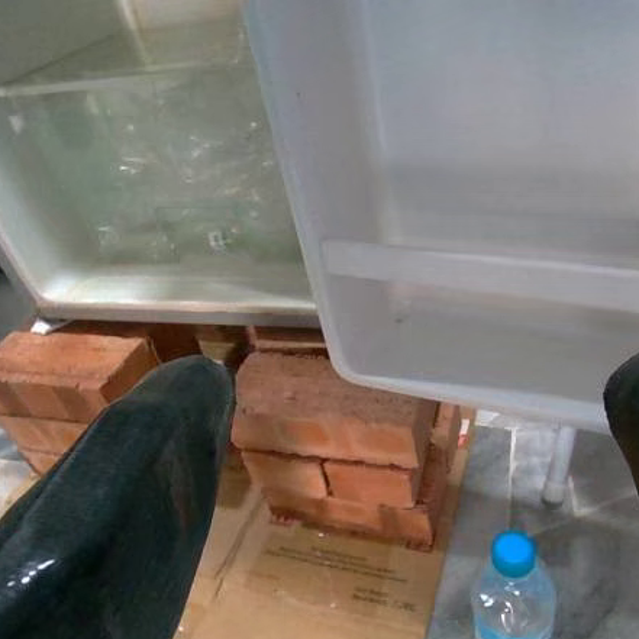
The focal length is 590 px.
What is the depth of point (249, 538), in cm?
72.8
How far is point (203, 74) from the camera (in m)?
0.58
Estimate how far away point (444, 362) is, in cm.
44.5
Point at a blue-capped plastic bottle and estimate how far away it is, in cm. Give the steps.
Location: (512, 593)
Opposite edges: (473, 612), (554, 612)
Size in the image = 554 - 473 = 81 px
Physical size ≈ 6.4 cm
Depth = focal length * physical size / size in the image = 590 * 6.4 / 81 = 46.6 cm
